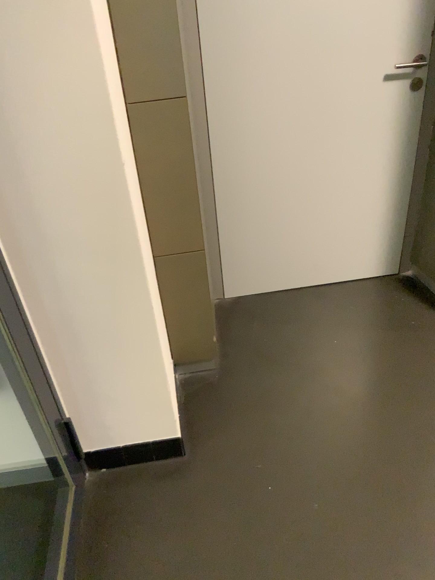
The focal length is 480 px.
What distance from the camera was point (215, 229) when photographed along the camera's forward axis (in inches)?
86.7

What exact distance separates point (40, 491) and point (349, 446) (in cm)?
105

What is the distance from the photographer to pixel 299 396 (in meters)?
1.85

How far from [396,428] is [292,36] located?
1465mm

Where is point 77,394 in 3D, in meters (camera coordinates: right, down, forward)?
(-0.43, 0.34, 1.48)

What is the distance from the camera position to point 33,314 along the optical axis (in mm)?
1302

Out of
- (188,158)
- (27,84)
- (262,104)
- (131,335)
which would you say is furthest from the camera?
(262,104)

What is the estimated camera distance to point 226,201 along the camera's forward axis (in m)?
2.13

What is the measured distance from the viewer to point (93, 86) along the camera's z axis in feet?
3.30

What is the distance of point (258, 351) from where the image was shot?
209cm

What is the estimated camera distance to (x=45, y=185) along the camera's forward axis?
3.64 feet

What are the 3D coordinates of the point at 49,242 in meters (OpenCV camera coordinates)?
(-0.41, -0.10, 1.19)

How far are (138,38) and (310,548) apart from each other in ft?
4.87

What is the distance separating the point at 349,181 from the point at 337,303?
0.58m

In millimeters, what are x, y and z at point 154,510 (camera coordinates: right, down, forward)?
(-195, 707, 1513)

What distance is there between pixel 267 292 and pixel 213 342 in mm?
535

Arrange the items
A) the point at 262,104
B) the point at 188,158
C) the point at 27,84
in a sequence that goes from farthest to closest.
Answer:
the point at 262,104, the point at 188,158, the point at 27,84

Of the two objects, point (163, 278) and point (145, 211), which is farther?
point (163, 278)

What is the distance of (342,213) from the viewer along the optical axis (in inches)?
88.0

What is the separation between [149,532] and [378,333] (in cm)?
124

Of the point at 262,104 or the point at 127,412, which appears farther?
the point at 262,104

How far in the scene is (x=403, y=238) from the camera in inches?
92.1
